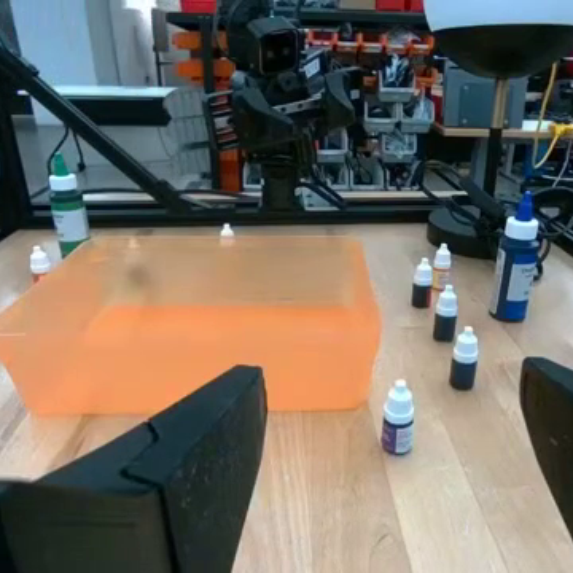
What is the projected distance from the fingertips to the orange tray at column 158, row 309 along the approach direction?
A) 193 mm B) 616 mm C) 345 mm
C
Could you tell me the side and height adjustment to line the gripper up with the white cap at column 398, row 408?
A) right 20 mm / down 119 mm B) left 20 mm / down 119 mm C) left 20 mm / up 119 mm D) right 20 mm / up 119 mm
A
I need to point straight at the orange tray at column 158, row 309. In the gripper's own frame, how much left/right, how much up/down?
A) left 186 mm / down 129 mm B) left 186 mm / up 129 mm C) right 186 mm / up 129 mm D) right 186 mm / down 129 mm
A
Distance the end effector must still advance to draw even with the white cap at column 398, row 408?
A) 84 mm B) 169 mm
B
